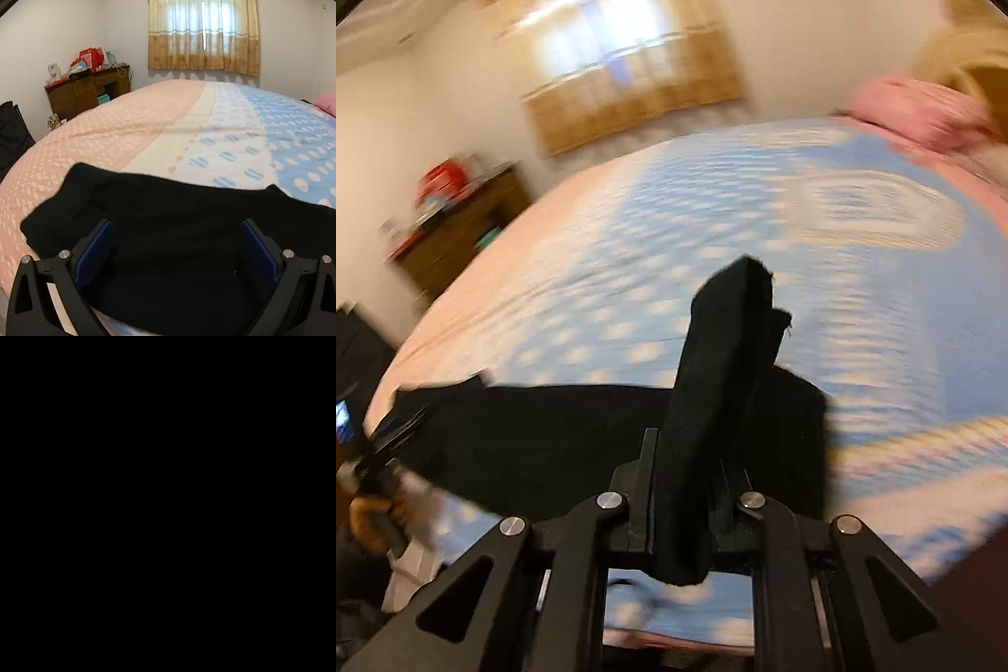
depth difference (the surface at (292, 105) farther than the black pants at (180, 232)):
0.55 metres.
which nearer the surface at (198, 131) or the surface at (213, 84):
The surface at (198, 131).
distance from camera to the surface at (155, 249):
0.11 metres.
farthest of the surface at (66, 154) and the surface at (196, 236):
The surface at (66, 154).
